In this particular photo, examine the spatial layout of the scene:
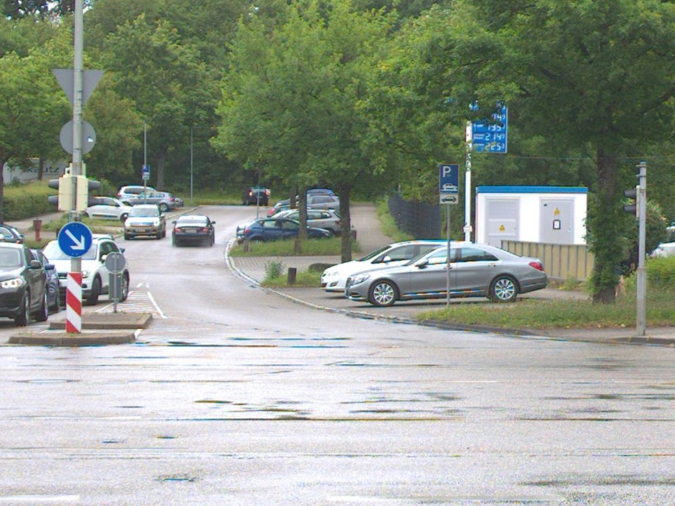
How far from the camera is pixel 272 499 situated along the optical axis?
539 inches

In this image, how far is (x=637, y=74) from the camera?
41381 mm

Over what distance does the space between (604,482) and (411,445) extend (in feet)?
10.4

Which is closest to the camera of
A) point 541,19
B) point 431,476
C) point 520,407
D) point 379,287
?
point 431,476

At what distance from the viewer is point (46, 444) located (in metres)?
17.3

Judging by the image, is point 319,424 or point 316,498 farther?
point 319,424

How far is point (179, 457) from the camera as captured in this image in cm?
1647

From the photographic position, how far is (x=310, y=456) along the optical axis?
1678 cm

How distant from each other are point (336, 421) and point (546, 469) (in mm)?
4764

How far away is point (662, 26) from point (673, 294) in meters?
8.02

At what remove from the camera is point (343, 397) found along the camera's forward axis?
23336 mm

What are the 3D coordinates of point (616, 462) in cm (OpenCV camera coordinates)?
(205, 153, 1625)

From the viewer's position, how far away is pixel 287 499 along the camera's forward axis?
45.2 feet

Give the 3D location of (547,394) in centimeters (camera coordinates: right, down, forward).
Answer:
(223, 149, 2357)

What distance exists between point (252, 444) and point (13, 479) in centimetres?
342

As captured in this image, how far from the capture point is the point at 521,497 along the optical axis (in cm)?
1398

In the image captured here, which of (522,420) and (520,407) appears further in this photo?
(520,407)

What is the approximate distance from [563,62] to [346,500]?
30759mm

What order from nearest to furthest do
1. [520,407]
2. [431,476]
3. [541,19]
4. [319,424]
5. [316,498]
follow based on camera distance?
[316,498], [431,476], [319,424], [520,407], [541,19]

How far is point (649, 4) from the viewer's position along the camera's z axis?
134 feet

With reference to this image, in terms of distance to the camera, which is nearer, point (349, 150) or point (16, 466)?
point (16, 466)

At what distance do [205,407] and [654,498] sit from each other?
834cm

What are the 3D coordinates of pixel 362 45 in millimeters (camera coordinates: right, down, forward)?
(769, -6403, 69221)
